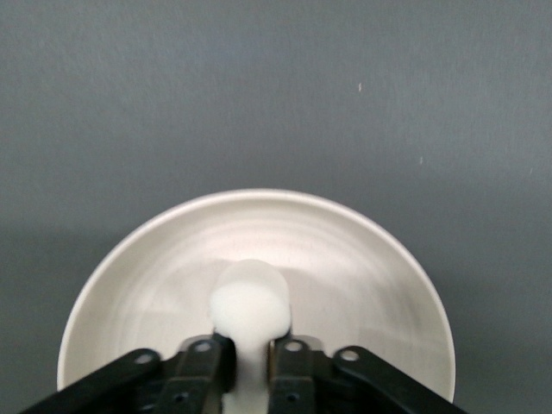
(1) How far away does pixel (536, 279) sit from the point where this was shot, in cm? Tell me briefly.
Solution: Approximately 19.2 centimeters.
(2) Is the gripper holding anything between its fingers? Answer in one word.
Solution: Yes
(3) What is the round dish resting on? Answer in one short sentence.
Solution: The dish is on a plain grey surface.
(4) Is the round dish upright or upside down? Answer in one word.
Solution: Upright
